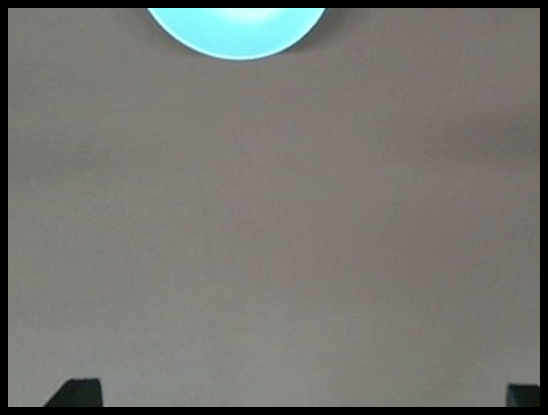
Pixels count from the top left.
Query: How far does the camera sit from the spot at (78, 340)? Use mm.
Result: 603 millimeters
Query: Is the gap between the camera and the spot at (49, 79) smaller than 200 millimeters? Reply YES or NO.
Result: NO
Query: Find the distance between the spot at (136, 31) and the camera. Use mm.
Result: 467 millimeters
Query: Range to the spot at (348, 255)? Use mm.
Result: 541 millimeters
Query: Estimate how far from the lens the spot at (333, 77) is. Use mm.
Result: 470 millimeters
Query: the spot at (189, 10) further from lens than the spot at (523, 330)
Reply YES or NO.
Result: NO
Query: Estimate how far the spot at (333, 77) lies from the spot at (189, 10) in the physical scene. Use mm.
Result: 107 millimeters
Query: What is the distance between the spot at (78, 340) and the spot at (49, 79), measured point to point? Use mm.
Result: 230 millimeters
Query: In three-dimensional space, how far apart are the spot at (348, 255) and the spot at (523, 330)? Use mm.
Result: 165 millimeters
